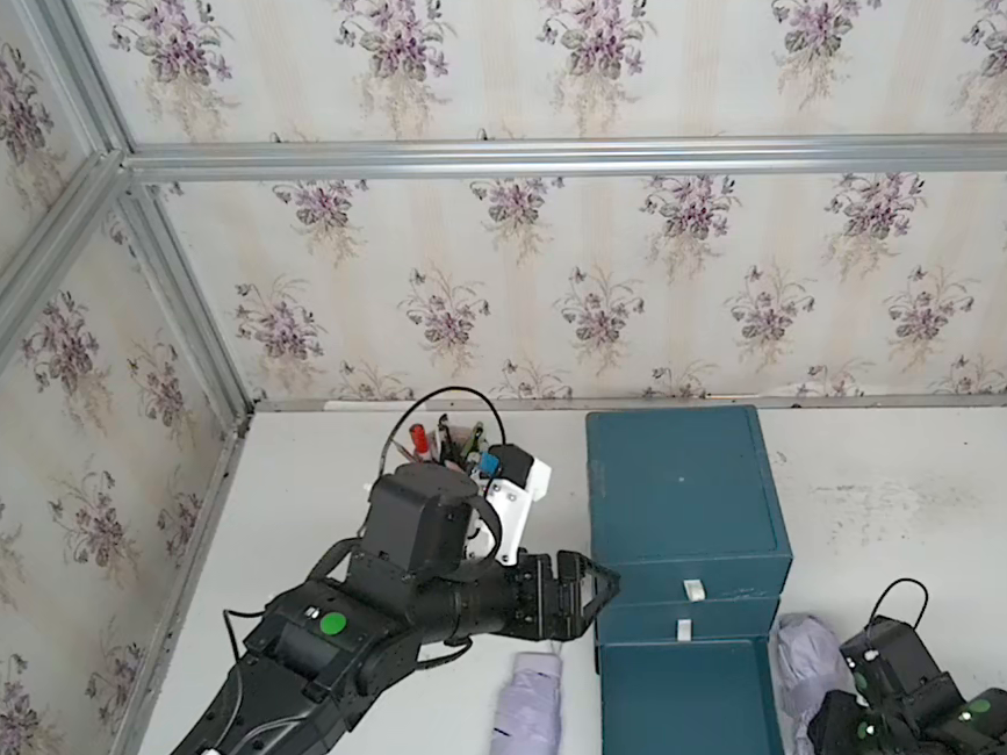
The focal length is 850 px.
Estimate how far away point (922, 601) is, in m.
0.759
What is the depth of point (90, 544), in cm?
93.7
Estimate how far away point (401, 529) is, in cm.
53.5
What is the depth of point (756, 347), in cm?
121.2
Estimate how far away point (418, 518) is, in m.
0.533
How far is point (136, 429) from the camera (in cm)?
103.2
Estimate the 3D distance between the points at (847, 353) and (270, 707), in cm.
97.3
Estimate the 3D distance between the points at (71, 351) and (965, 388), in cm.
117.1
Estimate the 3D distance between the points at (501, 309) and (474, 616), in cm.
64.6
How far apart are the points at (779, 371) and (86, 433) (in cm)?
88.4
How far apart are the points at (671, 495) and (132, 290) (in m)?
0.715
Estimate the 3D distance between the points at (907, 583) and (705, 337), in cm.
57.4
